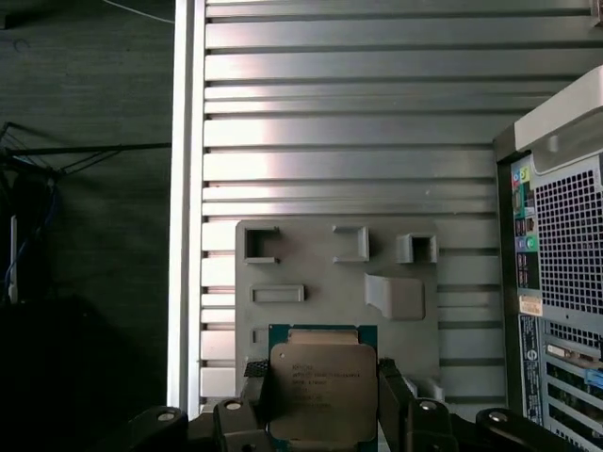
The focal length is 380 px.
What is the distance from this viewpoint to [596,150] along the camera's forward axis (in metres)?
0.28

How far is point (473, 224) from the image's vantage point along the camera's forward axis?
0.41 m

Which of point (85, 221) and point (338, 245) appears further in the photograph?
point (85, 221)

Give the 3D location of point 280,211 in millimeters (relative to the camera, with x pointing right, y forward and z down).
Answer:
(-22, 422, -21)

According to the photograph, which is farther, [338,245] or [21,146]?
[21,146]

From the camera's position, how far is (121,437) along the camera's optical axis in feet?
0.31

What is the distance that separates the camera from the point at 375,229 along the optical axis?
41.1 cm

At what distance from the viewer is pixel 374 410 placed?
0.15 metres

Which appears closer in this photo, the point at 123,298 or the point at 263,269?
the point at 263,269

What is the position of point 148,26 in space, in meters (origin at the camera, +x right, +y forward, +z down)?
(-0.552, 1.351, -0.741)

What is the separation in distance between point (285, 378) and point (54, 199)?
4.652 feet

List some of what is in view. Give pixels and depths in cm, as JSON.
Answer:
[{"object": "slatted tabletop", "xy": [330, 123], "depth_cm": 42.9}, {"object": "single grey fixture plate", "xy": [320, 273], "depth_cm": 40.7}]

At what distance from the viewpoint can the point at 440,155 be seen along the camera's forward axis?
0.42 meters

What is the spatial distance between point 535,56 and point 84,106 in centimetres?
140.5

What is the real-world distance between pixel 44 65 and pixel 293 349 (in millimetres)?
1659

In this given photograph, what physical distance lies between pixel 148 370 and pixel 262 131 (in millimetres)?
1090

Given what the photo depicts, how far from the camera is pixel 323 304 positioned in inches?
15.91

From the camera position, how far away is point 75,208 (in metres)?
1.29
